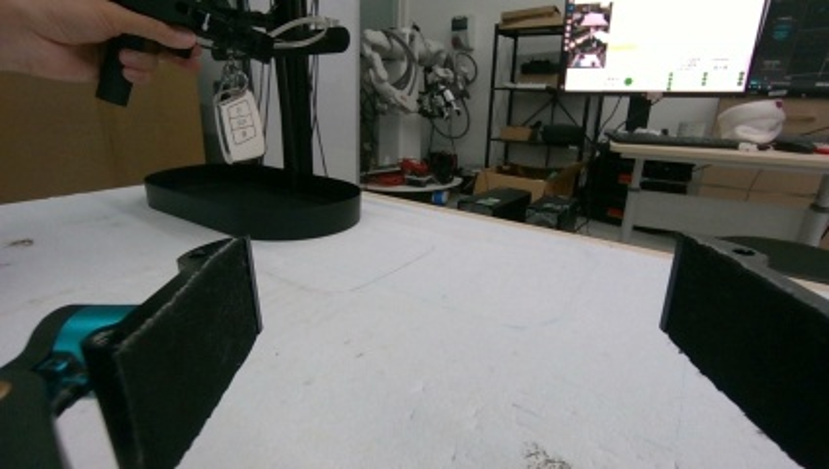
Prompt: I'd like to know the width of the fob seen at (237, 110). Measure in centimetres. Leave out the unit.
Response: 3.5

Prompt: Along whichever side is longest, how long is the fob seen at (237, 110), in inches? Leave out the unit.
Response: 2.3

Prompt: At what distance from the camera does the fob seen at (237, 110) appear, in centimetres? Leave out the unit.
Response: 37.9

